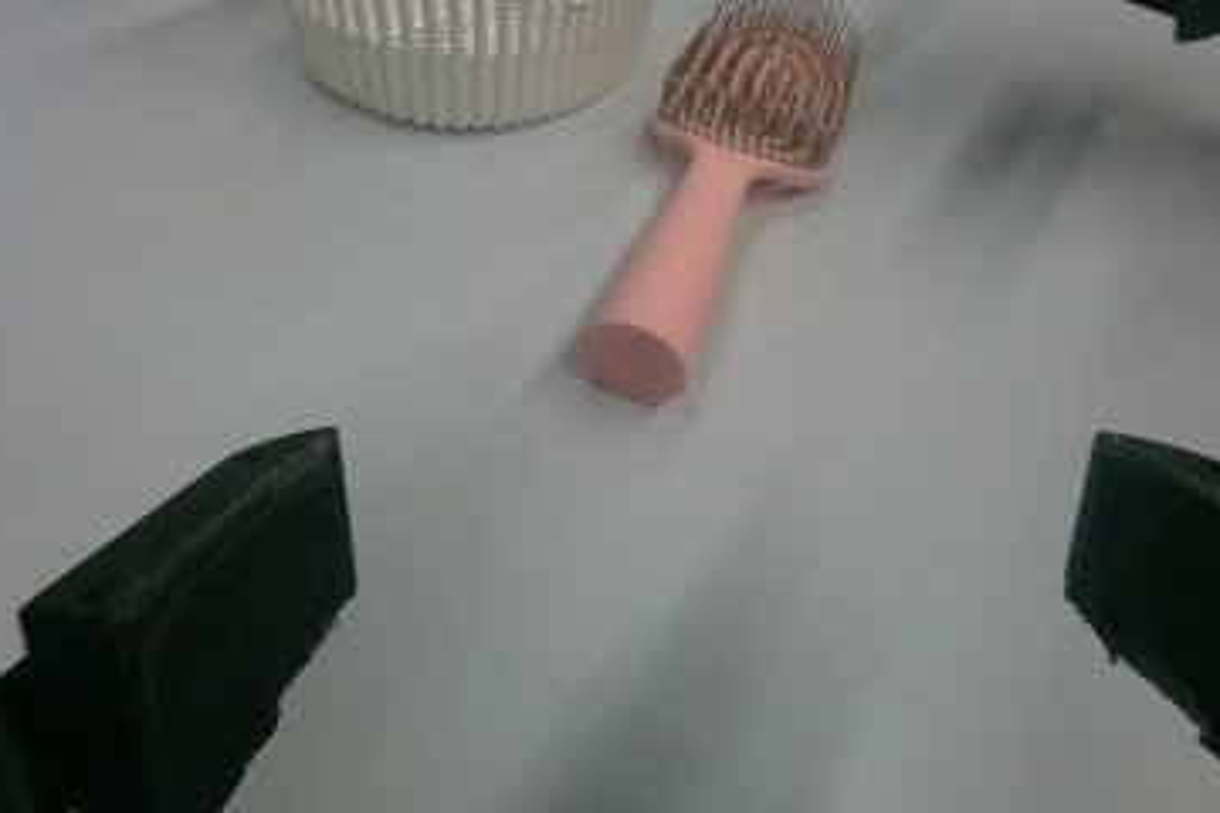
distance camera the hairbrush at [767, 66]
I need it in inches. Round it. 12 in
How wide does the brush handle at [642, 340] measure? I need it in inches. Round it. 1 in
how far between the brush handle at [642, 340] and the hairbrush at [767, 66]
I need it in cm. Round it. 19 cm
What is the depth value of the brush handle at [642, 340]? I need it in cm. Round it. 19 cm
